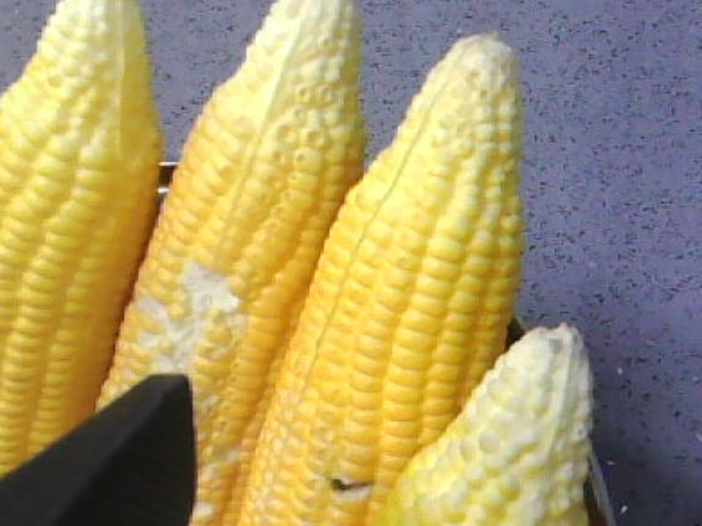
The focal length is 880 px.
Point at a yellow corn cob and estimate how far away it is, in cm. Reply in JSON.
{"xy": [49, 229], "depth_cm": 19.7}
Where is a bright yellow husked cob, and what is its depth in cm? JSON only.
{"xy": [274, 150], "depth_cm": 19.1}
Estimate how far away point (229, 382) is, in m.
0.201
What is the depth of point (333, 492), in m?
0.182
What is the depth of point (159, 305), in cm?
20.5
